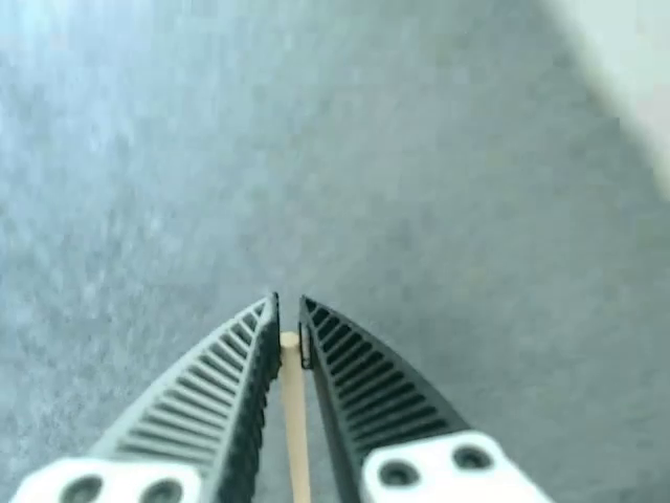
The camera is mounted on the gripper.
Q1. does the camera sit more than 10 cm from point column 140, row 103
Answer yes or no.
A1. Yes

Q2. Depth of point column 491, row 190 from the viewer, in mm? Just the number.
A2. 294

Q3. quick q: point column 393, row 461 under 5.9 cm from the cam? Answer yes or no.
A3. No

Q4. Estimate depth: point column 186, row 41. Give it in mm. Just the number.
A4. 272

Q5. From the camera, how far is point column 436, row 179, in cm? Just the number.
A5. 28.9

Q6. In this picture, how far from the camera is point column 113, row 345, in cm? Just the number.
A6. 23.0

